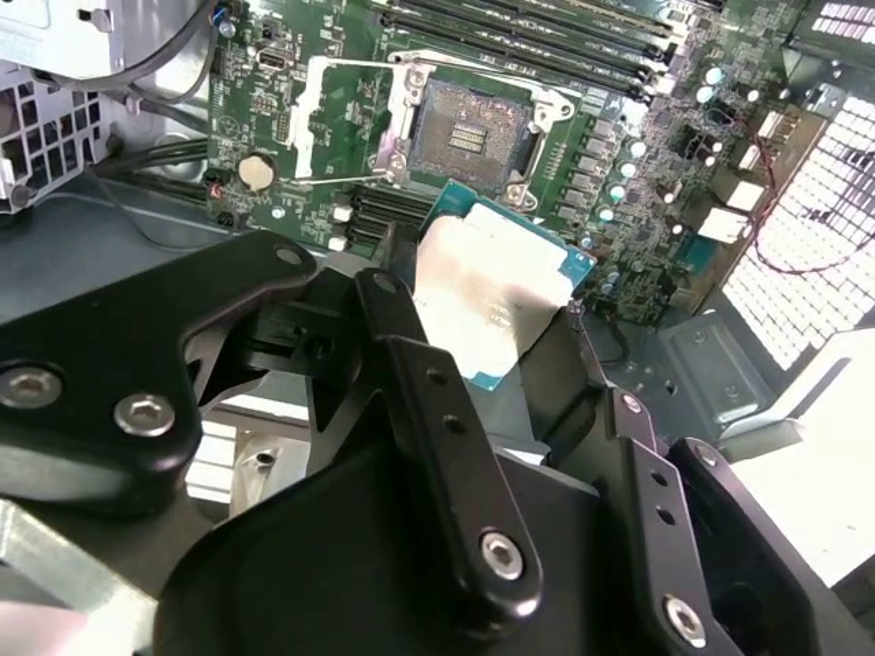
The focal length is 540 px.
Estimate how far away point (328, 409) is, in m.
0.108
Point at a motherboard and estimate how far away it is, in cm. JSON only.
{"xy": [596, 116], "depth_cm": 29.3}
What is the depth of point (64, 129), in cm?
27.9
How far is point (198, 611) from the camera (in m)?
0.051
